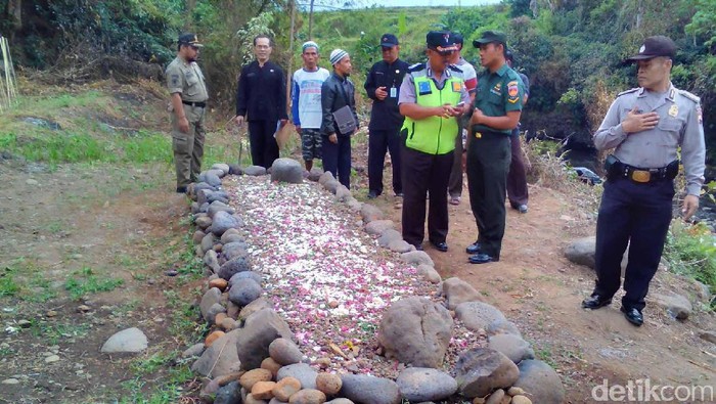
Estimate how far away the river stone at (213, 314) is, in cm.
397.9
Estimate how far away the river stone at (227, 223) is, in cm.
518.4
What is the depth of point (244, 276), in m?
4.102
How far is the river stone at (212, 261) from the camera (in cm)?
479.3
